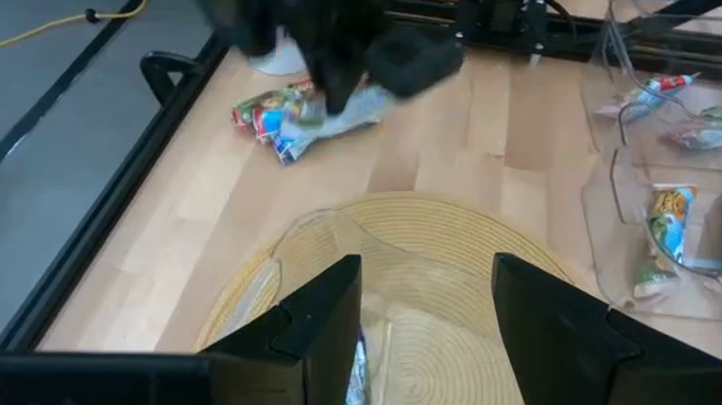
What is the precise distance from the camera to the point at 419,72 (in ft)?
0.724

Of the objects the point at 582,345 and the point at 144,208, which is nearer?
the point at 582,345

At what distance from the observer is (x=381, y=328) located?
1.193 feet

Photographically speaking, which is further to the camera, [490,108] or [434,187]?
[490,108]

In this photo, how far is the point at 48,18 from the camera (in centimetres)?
215.0

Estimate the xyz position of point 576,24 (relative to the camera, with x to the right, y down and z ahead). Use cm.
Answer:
(30.5, -25.1, 56.9)

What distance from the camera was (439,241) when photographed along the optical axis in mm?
412

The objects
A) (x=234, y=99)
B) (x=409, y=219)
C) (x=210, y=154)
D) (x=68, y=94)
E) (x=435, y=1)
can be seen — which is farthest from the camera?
(x=68, y=94)

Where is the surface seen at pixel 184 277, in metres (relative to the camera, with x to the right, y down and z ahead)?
(-0.167, 0.071, 0.398)

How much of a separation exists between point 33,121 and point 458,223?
6.597 feet

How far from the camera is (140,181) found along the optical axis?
0.458 m

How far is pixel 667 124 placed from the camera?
1.567 feet

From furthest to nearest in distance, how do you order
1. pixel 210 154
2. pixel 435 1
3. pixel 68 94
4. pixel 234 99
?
pixel 68 94 > pixel 435 1 > pixel 234 99 > pixel 210 154

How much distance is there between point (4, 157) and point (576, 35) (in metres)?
2.017

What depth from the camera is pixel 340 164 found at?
469mm

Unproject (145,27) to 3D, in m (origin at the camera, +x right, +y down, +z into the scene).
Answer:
(-1.068, -0.871, 2.087)

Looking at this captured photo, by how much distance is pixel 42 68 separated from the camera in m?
1.945

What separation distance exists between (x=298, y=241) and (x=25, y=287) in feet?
4.614

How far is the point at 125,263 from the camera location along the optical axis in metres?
0.408

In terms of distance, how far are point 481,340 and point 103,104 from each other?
77.13 inches

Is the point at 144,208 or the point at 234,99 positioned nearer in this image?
the point at 144,208

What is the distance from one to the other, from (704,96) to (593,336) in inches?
24.77

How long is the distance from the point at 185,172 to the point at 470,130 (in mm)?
331
